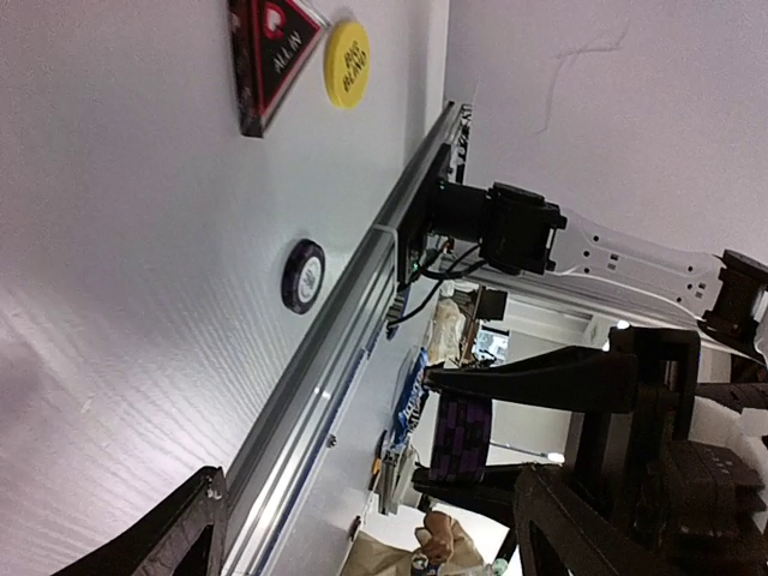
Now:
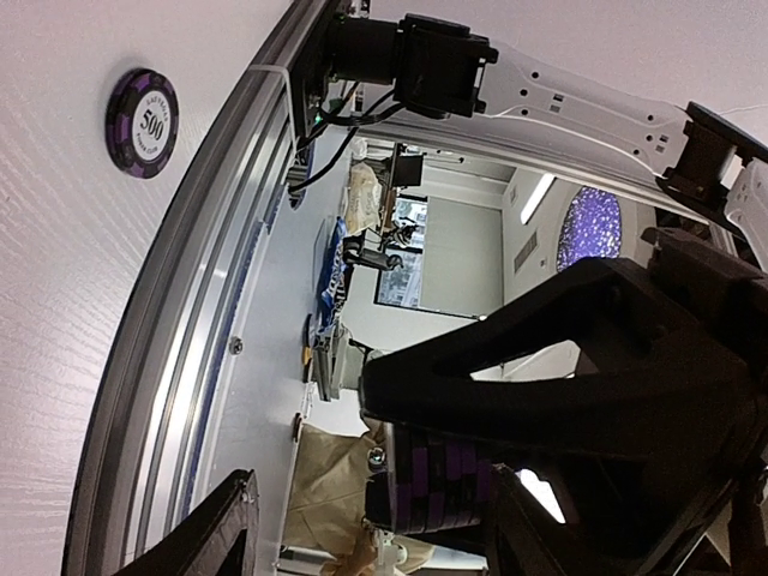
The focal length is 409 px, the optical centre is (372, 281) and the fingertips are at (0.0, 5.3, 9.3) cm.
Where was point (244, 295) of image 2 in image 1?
[343, 404]
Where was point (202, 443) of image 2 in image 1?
[285, 522]
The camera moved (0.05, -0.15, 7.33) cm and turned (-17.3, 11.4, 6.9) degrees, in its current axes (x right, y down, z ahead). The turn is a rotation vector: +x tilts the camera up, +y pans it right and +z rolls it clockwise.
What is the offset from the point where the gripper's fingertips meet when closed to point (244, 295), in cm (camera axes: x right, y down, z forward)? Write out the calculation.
Match in image 1: (343, 404)
Lens distortion: too large to triangulate
Depth ≈ 24.8 cm
Right of the camera ≈ -8.0 cm
Down from the camera ≈ 0.9 cm
Offset = (right, down, depth) - fingertips = (-8.0, 0.9, 24.8) - (0.0, 5.3, 9.3) = (-8.0, -4.4, 15.5) cm
Would closing now pinch that exact spot? no
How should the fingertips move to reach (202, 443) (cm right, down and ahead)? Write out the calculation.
Match in image 1: (285, 522)
Lens distortion: too large to triangulate
Depth ≈ 20.3 cm
Right of the camera ≈ -9.5 cm
Down from the camera ≈ 9.1 cm
Offset = (right, down, depth) - fingertips = (-9.5, 9.1, 20.3) - (0.0, 5.3, 9.3) = (-9.5, 3.8, 11.0) cm
Would closing now pinch that exact spot? no
